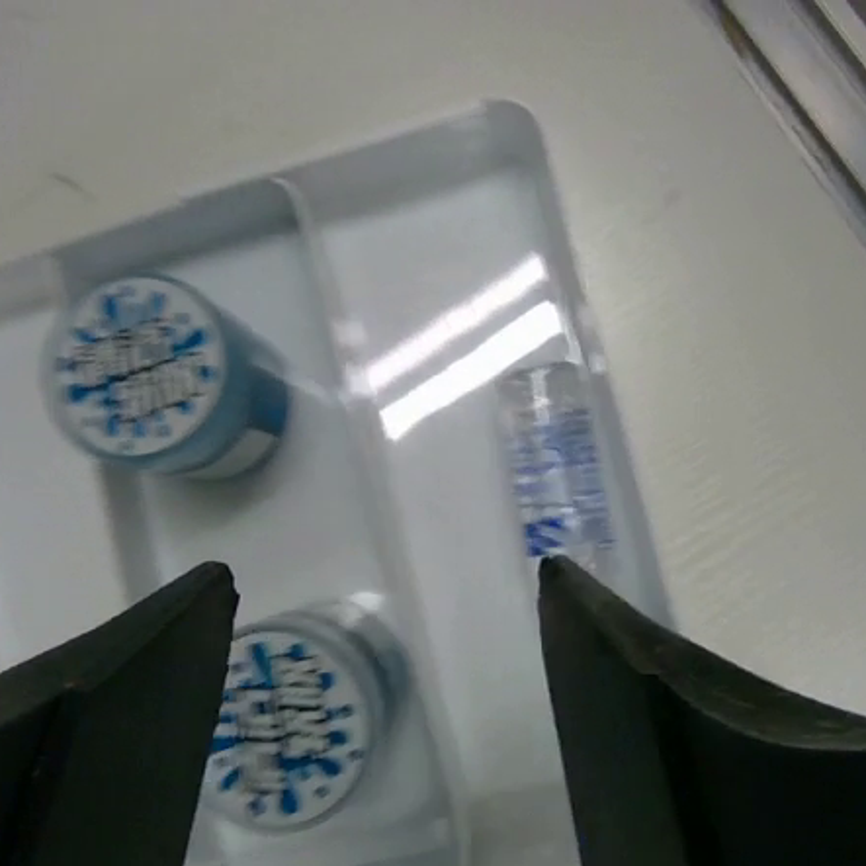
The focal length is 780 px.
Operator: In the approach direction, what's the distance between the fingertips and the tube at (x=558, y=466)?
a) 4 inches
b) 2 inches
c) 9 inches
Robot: a) 4 inches
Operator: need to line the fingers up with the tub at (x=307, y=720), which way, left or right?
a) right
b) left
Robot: b) left
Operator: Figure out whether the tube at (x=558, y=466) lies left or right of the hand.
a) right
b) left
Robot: a) right
